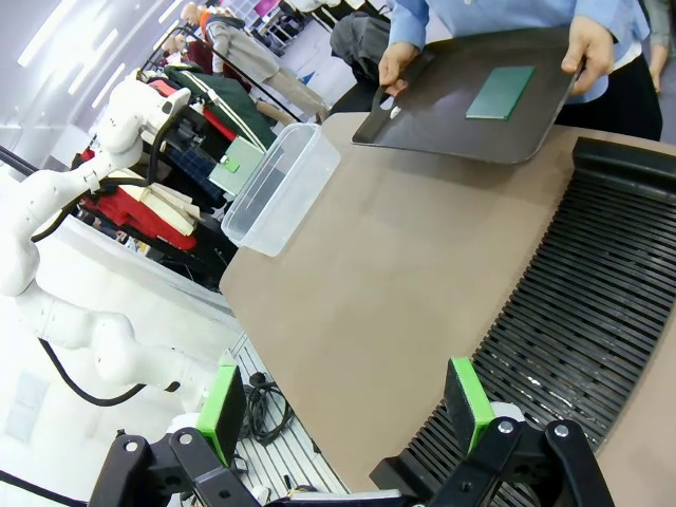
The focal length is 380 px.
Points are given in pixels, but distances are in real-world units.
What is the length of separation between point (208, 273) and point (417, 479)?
6.626 feet

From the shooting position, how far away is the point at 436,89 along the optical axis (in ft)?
2.018

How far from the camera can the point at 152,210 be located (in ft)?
5.911

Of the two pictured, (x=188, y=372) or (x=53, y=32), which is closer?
(x=188, y=372)

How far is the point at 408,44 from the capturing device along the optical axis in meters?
0.643

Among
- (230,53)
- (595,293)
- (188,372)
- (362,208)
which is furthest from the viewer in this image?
(230,53)

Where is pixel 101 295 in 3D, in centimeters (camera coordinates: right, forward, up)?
(-120.1, 168.1, -17.4)

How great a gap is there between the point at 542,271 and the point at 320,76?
3583mm

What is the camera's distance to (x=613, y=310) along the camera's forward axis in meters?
0.312

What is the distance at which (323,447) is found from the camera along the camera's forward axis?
1.724 feet

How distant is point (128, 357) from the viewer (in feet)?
2.525

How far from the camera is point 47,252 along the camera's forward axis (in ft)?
4.847

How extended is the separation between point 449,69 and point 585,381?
1.845 ft

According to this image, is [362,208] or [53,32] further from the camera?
[53,32]

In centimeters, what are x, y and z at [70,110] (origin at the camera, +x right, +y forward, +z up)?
(-275.0, 301.6, 154.3)

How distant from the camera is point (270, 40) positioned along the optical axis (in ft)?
13.865

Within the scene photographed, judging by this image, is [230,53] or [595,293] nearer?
[595,293]

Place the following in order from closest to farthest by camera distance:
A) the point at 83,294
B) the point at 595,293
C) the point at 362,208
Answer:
the point at 595,293 < the point at 362,208 < the point at 83,294

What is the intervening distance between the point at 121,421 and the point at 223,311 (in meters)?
0.858

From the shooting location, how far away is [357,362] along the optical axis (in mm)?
559

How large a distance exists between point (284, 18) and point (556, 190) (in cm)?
488.3

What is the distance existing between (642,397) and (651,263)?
0.137m

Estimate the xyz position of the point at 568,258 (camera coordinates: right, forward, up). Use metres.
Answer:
(0.257, 0.374, 0.003)
